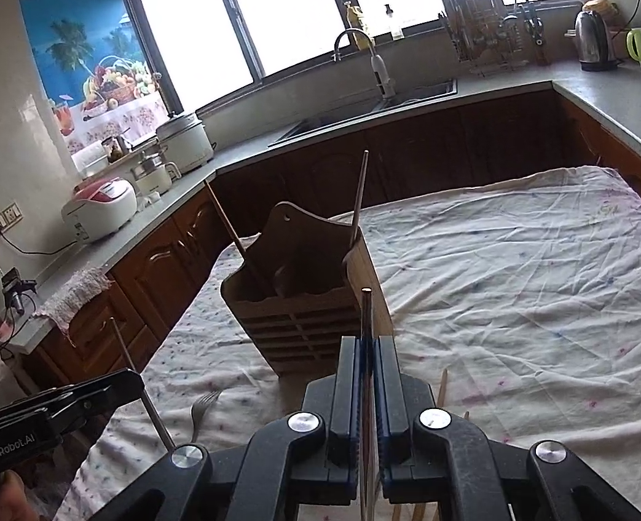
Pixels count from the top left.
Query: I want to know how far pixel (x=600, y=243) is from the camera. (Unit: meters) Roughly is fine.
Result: 0.39 m
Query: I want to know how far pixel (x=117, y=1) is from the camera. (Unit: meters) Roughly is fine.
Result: 1.83 m
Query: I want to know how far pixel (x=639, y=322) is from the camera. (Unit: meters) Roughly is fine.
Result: 0.28 m
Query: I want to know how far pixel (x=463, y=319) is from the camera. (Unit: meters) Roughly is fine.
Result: 0.40 m
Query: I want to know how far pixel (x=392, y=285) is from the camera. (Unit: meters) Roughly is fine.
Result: 0.51 m
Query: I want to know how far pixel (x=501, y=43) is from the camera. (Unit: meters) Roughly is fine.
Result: 1.28 m
